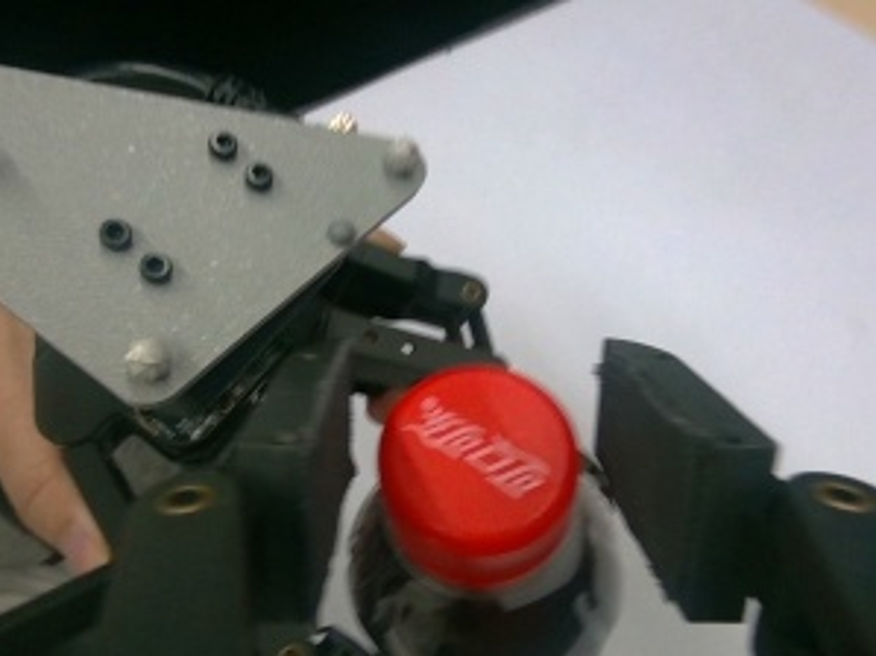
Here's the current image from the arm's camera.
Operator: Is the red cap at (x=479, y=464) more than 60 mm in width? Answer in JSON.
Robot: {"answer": false}
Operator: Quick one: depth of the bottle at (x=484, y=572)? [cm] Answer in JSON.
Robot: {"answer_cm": 8.4}
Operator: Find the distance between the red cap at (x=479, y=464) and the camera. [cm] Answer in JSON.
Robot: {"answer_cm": 8.7}
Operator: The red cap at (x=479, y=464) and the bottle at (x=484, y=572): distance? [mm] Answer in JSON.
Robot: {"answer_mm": 14}
